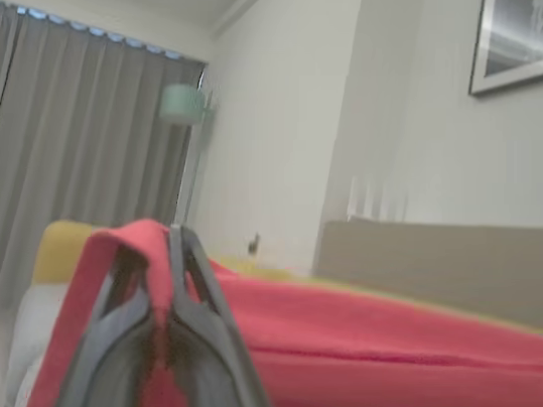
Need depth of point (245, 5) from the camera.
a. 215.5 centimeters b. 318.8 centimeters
b.
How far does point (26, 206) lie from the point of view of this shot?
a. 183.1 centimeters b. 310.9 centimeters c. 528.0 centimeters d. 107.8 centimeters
b.
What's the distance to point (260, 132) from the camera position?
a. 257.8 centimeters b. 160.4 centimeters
a.
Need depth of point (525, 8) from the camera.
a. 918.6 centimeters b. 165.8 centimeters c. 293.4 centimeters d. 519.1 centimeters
b.
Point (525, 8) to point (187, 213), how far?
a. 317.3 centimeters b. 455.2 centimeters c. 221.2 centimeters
c.
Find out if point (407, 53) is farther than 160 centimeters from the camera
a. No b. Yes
b.
